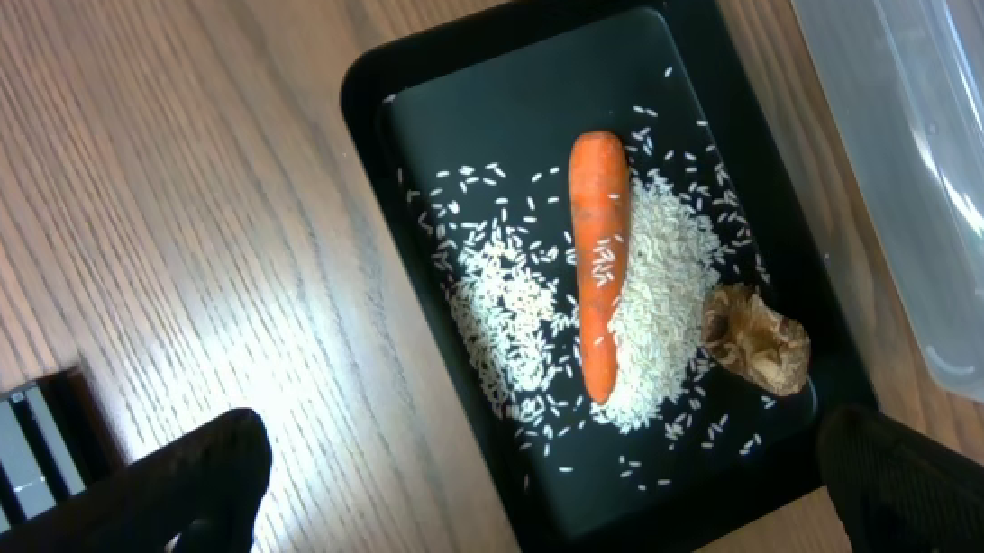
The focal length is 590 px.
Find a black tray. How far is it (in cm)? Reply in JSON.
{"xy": [476, 94], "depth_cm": 30.8}
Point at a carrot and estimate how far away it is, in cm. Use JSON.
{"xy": [601, 173], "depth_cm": 29.0}
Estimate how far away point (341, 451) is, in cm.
29.4
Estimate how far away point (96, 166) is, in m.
0.286
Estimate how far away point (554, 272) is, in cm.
30.8
